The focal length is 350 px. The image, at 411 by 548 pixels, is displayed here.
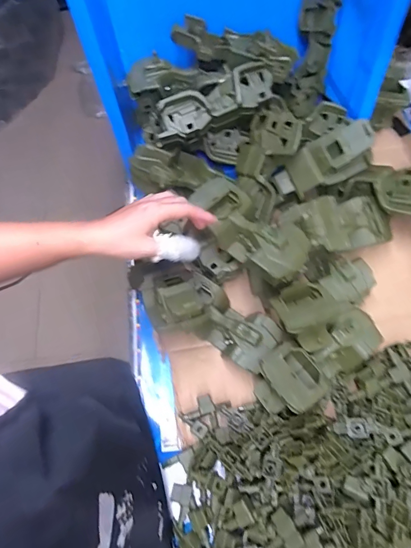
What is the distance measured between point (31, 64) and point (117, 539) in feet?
6.083

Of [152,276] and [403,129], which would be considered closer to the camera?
[152,276]

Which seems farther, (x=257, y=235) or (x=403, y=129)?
(x=403, y=129)

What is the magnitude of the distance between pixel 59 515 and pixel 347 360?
0.394 meters

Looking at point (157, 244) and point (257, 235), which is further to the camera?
point (257, 235)

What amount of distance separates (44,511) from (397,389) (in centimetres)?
45.9

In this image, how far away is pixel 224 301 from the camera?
1.783 ft

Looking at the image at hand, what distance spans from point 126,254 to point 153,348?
0.211 metres

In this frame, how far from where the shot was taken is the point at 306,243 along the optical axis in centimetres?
44.3

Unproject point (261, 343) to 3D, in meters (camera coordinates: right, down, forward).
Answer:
(0.077, 0.096, 0.479)

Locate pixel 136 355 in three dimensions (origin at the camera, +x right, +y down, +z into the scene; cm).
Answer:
(-10.5, 12.3, 52.6)

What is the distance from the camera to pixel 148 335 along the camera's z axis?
53.9cm

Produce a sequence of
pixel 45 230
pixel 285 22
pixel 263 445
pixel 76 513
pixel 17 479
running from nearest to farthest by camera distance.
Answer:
pixel 17 479, pixel 76 513, pixel 45 230, pixel 263 445, pixel 285 22

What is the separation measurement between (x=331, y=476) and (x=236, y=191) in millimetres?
375

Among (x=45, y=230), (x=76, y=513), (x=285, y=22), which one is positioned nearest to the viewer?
(x=76, y=513)

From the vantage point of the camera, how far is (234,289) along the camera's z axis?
56.0 centimetres

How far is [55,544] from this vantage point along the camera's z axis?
181 millimetres

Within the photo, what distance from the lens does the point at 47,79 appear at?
1661 mm

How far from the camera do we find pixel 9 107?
1672 millimetres

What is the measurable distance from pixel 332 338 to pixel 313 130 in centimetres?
34.3

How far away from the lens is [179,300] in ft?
1.377

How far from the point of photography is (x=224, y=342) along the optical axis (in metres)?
0.519

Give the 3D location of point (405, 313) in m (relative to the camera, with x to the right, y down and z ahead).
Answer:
(0.307, 0.061, 0.535)
